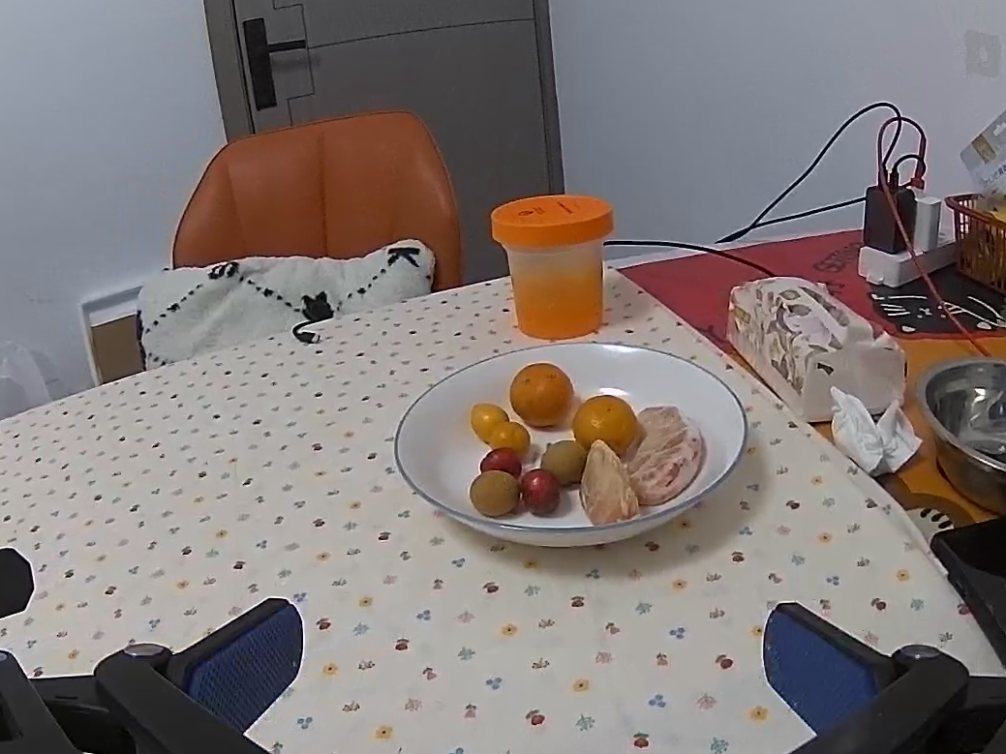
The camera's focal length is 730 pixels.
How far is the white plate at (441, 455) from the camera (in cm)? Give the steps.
Real size ≈ 20.0 cm
Edges: (395, 450), (744, 439)
Size in pixels = sqrt((744 - 395)^2 + (450 - 439)^2) = 349 px
Distance from the camera = focal length * real size / size in pixels = 730 * 20.0 / 349 = 41.8 cm
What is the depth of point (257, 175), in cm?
104.4
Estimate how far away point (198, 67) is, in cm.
147.6
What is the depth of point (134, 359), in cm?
163.2
